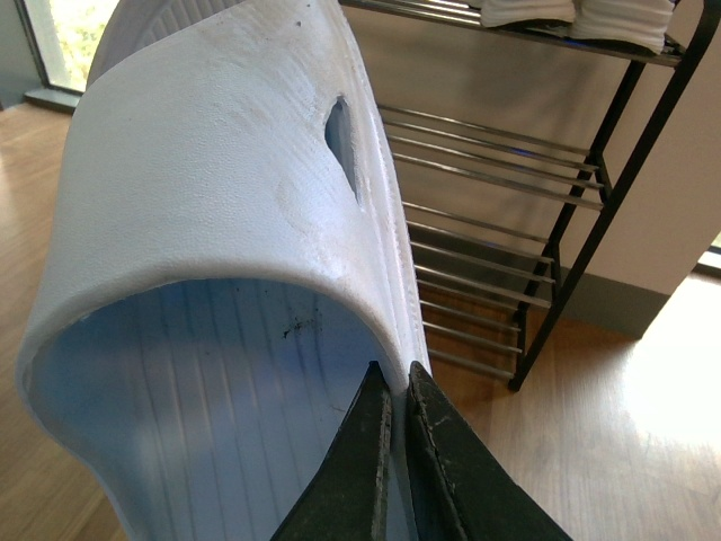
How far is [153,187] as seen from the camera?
0.07 meters

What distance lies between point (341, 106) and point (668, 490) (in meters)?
0.79

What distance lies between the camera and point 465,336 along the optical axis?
0.81 metres

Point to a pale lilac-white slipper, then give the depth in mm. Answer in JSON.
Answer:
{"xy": [224, 225], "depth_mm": 70}

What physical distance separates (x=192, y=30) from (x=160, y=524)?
0.13 m

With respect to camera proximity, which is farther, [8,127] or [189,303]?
[8,127]

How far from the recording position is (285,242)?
73 mm

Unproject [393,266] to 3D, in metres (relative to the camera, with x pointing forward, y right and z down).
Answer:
(0.100, 0.007, -0.002)

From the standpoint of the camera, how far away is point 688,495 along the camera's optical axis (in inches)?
25.50

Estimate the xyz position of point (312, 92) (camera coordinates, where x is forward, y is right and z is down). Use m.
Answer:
(0.097, -0.011, -0.040)

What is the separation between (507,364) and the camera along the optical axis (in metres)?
0.80

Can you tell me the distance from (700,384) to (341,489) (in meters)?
0.99

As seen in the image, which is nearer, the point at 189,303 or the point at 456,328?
the point at 189,303

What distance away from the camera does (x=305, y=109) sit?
9.3 cm

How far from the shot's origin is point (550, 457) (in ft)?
2.19

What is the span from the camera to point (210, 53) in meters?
0.09

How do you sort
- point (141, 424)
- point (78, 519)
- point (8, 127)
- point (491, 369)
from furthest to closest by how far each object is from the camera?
point (8, 127) → point (491, 369) → point (78, 519) → point (141, 424)

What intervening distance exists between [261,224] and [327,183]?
21 millimetres
